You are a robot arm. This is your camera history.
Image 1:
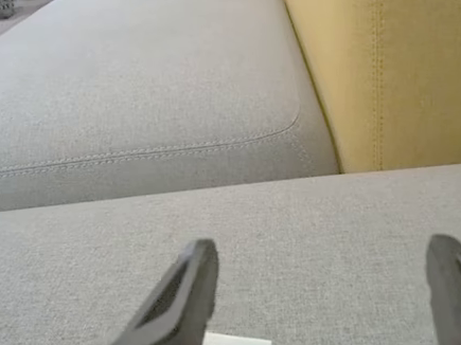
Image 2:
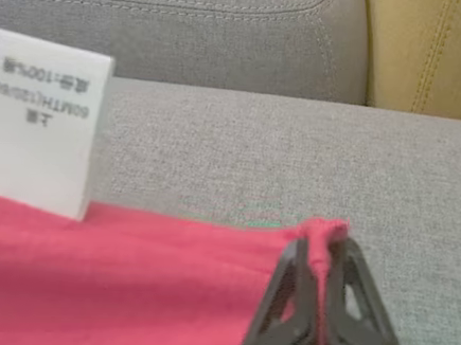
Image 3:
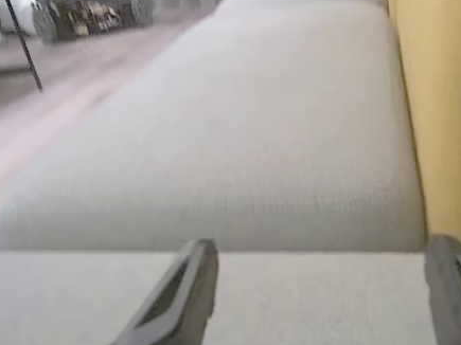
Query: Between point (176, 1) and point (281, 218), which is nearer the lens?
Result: Between point (281, 218) and point (176, 1), the one more in the foreground is point (281, 218).
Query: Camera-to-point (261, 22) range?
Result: Point (261, 22) is at a depth of 131.7 centimeters.
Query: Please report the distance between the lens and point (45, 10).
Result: In camera coordinates, point (45, 10) has a depth of 331.5 centimeters.
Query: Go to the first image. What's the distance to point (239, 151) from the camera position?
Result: Point (239, 151) lies at roughly 54.5 centimeters from the camera.
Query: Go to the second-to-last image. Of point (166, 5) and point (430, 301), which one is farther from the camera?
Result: Looking at point (430, 301) and point (166, 5), the one further back is point (166, 5).
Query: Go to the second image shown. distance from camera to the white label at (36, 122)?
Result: The white label at (36, 122) appears at a camera distance of 17.6 centimeters.
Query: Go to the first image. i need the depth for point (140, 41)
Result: Point (140, 41) appears at a camera distance of 78.5 centimeters.
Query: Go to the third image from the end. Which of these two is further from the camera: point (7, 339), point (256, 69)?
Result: From the camera's viewpoint, the farther of point (7, 339) and point (256, 69) is point (256, 69).
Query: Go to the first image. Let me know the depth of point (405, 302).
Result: Judging by eye, point (405, 302) is 23.6 centimeters from the camera.
